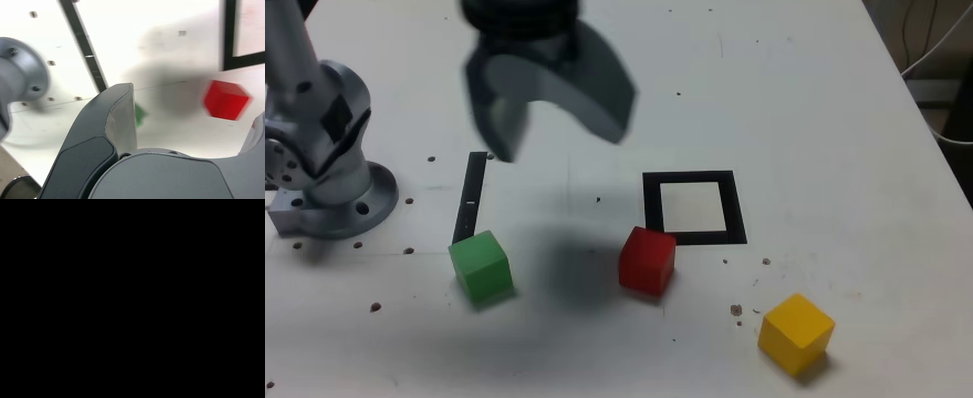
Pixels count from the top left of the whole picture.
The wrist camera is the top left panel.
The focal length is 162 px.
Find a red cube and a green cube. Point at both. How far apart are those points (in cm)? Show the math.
Red cube: pixel (226, 100), depth ≈ 20.8 cm
Green cube: pixel (140, 115), depth ≈ 28.6 cm
Offset across the image ≈ 11.0 cm
Depth offset = 28.6 - 20.8 = 7.8 cm
Straight-line distance = sqrt(offset across the image^2 + depth offset^2) = sqrt(11.0^2 + 7.8^2) = 13.5 cm
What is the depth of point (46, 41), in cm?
23.0
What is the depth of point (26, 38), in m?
0.230
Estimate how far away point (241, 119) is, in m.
0.272
